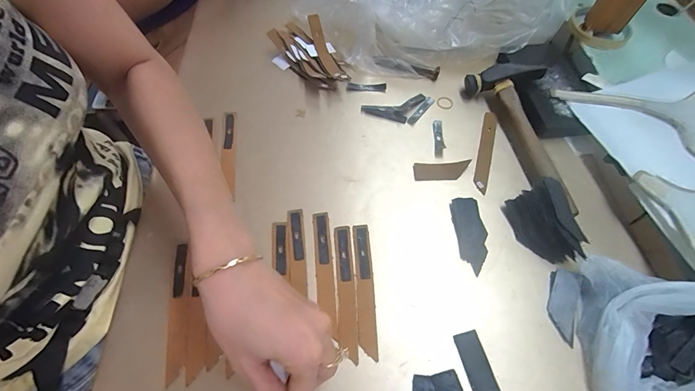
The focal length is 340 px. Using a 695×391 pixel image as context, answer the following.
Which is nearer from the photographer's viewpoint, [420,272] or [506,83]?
[420,272]

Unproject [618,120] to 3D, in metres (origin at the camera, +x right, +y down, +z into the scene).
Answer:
(0.320, -0.089, 0.399)

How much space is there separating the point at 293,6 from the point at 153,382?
51.0 cm

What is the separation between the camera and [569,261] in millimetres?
329

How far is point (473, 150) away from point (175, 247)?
34.5 centimetres

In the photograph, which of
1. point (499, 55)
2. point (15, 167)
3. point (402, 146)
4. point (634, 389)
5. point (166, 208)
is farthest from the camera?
point (499, 55)

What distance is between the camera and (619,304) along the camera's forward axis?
0.288m

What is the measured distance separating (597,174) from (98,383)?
1.774 feet

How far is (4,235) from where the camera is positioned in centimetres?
19.0

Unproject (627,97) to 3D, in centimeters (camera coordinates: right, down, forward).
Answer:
(33.7, -11.8, 40.5)

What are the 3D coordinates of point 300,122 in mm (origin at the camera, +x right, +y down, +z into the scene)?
(-59, -92, 426)

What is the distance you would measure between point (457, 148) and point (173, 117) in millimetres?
302

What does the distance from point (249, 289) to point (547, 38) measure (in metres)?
0.513

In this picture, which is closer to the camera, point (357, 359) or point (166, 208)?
point (357, 359)

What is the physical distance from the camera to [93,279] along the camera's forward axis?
0.314m

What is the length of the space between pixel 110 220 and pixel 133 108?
11.6cm

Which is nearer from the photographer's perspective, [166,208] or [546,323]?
[546,323]

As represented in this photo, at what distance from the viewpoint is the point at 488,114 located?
1.420 ft

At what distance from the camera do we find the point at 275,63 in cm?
48.0

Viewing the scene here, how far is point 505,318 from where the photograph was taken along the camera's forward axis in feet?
1.020

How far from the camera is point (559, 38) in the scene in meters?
0.472

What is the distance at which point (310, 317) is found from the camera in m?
0.232

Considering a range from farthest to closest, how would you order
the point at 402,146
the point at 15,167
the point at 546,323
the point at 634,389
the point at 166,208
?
the point at 402,146, the point at 166,208, the point at 546,323, the point at 634,389, the point at 15,167
